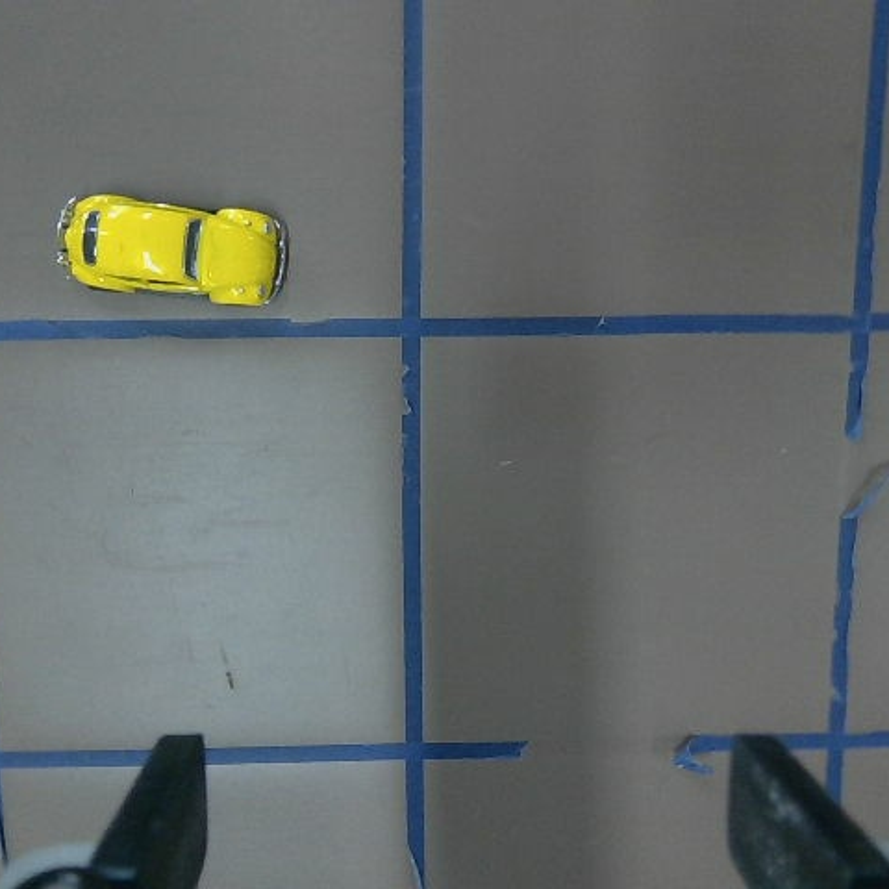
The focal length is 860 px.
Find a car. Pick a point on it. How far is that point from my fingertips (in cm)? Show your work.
Where the fingertips would meet: pixel (460, 755), depth ≈ 16.0 cm
Car: pixel (123, 245), depth ≈ 41.3 cm
Forward = object depth - fingertip depth = 41.3 - 16.0 = 25.3 cm
Right of the fingertips ≈ -14.2 cm
Down from the fingertips ≈ -15.5 cm
Distance = √(forward² + right² + down²) = √(25.3² + (-14.2)² + (-15.5)²) = 32.9 cm
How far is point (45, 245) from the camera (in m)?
0.449
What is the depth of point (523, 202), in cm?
44.8
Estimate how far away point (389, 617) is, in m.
0.479
